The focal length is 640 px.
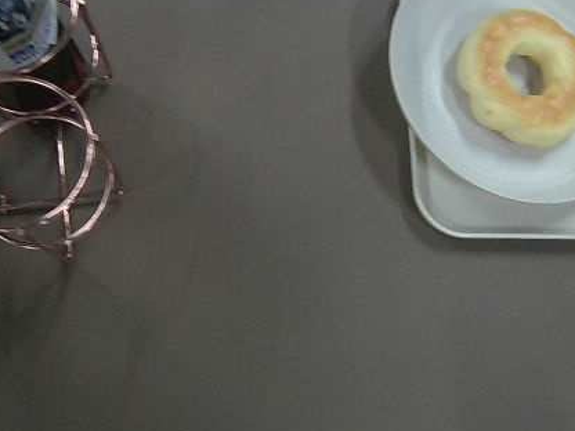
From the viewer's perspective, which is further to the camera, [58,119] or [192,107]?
[192,107]

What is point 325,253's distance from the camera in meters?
0.46

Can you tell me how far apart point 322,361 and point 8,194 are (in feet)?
0.81

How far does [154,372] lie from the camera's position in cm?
43.0

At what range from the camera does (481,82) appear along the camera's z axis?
459 millimetres

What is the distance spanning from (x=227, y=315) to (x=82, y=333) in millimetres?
98

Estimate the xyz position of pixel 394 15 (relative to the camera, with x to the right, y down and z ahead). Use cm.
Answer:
(8.5, -15.8, 50.8)

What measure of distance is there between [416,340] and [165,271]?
0.18m

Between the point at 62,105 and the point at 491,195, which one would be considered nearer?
the point at 62,105

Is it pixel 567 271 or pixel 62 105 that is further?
pixel 567 271

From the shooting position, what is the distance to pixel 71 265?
0.44 meters

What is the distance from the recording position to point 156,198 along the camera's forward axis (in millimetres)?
457

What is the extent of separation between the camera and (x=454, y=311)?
0.46 meters

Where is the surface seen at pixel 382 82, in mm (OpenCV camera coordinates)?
(73, -103, 494)

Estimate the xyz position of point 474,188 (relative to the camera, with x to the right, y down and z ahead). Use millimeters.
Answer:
(138, -20, 481)

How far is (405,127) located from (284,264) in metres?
0.14

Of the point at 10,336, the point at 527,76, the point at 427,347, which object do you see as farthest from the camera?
the point at 527,76

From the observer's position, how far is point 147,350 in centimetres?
43.3

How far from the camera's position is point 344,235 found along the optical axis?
0.47 m

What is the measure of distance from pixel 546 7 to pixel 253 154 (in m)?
0.26

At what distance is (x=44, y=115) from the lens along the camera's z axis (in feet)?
1.38

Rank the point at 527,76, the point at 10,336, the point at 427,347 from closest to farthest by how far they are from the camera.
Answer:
the point at 10,336, the point at 427,347, the point at 527,76

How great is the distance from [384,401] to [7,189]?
11.80 inches
